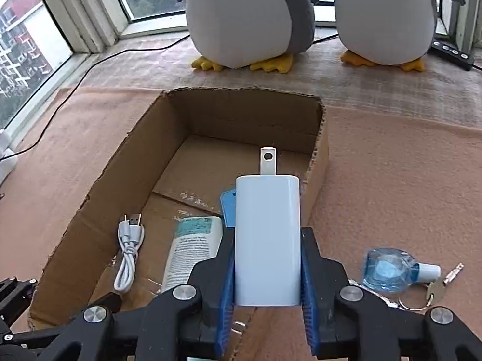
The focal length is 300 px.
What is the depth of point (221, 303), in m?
0.075
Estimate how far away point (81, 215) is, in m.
0.213
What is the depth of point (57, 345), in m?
0.049
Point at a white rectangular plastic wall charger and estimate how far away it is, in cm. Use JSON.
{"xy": [267, 239], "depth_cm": 9.8}
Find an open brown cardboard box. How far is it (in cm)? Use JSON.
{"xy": [317, 158], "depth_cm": 19.7}
